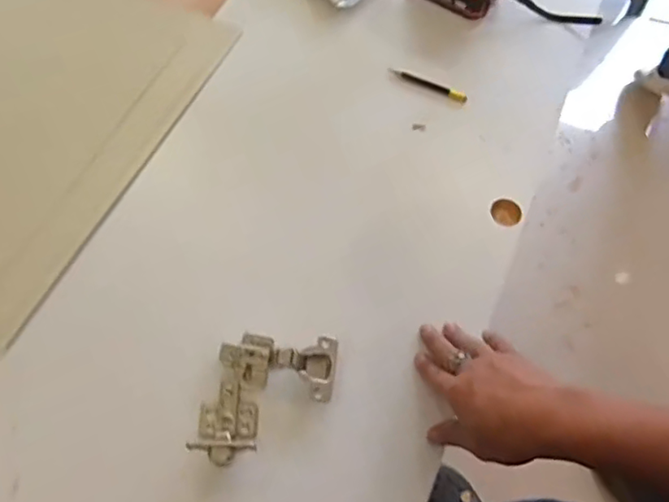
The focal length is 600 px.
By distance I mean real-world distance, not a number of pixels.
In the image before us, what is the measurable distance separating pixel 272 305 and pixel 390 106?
293 millimetres

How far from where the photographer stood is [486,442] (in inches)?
19.61

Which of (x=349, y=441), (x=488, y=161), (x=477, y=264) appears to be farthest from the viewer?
(x=488, y=161)

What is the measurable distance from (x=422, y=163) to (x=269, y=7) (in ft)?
1.01

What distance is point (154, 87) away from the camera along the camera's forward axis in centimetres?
70.9

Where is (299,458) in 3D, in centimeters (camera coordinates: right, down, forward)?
(-3.3, 18.5, 56.0)

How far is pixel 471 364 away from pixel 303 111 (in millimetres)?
367

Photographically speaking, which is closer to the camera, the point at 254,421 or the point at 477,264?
the point at 254,421

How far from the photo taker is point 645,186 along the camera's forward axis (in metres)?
1.65

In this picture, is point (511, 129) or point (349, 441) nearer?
point (349, 441)

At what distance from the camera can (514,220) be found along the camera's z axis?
678mm

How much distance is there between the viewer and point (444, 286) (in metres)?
0.64

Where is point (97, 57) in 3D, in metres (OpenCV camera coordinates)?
(-0.292, -0.239, 0.702)

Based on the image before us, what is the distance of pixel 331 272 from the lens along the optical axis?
635mm

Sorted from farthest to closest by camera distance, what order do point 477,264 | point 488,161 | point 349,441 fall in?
point 488,161, point 477,264, point 349,441

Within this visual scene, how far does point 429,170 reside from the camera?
2.282ft

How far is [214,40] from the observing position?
75.2cm

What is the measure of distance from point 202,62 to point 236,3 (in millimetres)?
115

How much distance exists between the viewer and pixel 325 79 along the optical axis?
744mm

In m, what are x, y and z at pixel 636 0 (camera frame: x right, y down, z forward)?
(0.950, -0.794, 1.851)

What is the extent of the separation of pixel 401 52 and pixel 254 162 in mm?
249

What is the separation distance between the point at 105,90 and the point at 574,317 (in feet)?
3.90

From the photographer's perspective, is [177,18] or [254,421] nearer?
[254,421]
